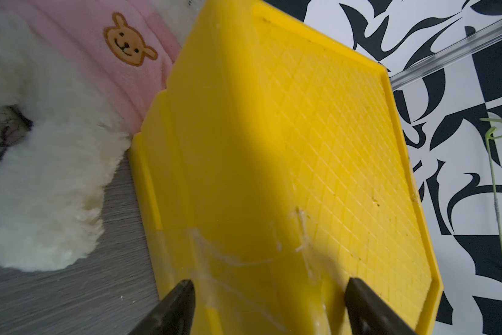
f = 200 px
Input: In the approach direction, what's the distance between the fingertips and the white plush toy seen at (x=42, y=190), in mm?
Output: approximately 57 millimetres
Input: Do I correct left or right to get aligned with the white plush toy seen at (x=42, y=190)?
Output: left
